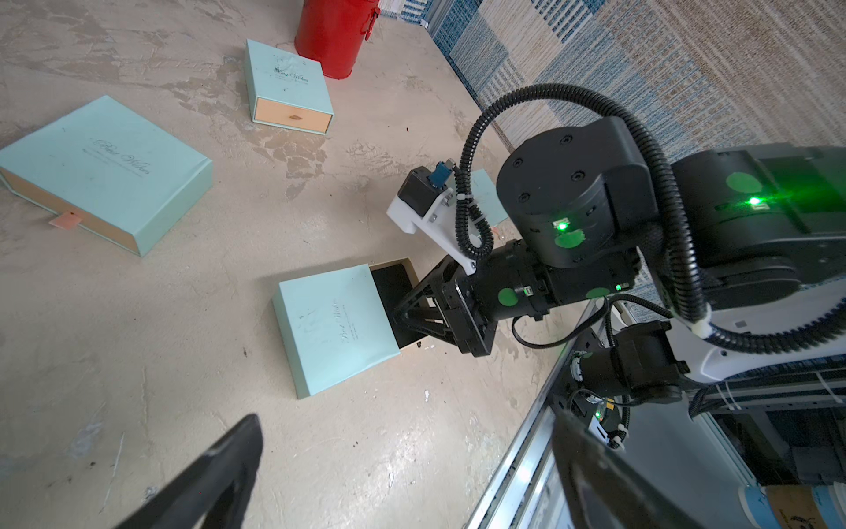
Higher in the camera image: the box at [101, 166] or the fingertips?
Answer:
the box at [101, 166]
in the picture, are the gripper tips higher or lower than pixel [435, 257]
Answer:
lower
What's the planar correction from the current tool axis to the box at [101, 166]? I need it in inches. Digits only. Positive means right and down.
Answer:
(-8.7, -1.8)
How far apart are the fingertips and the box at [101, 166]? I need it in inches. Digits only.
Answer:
10.8
